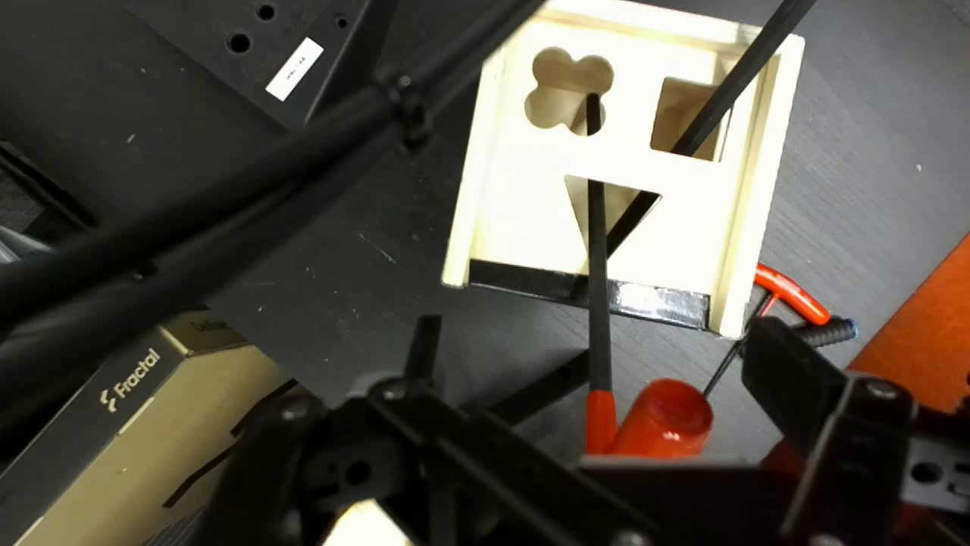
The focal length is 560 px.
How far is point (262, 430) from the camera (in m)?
0.10
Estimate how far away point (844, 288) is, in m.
0.39
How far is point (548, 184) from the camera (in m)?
0.26
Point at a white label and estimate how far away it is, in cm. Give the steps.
Position in the image: (298, 65)
Endpoints: (273, 95), (315, 43)
Span in pixels = √((315 - 273)² + (95 - 43)²) = 67 px
Actual span ≈ 4.1 cm
Depth = focal length × actual span / span in pixels = 560 × 4.1 / 67 = 34.3 cm
